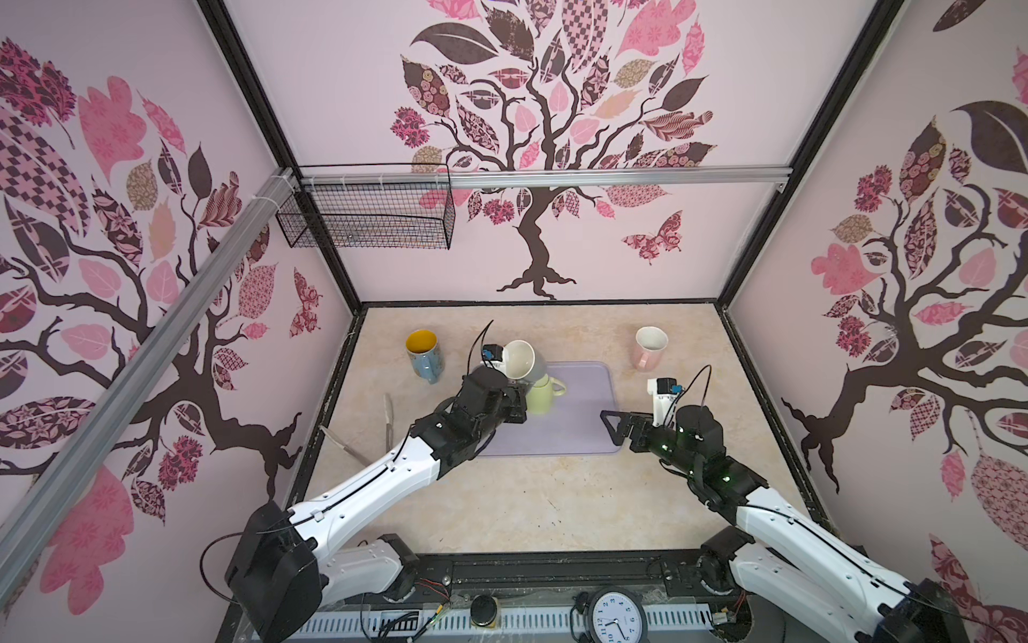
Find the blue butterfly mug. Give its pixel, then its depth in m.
(425, 357), 0.984 m
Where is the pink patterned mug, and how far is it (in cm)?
(647, 352), 98.7 cm
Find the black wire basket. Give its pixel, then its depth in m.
(374, 206), 0.964 m
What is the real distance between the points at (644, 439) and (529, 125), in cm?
71.1
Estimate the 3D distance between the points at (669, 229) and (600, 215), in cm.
20.8
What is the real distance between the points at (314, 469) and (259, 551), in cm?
50.6
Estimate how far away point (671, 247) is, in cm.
114.6
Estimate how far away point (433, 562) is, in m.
0.772
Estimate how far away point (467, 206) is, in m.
1.028
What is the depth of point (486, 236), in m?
1.110
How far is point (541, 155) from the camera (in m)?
0.923
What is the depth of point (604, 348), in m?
1.126
